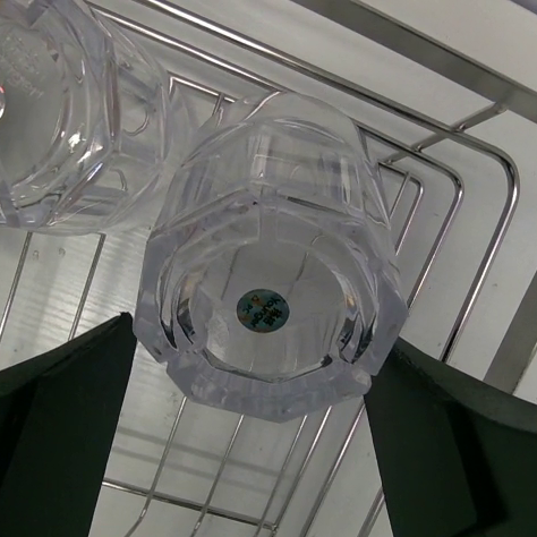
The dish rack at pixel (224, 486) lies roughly 6.0 inches from the fingertips.
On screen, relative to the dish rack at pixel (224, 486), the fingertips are higher.
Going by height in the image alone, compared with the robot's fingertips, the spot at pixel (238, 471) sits lower.
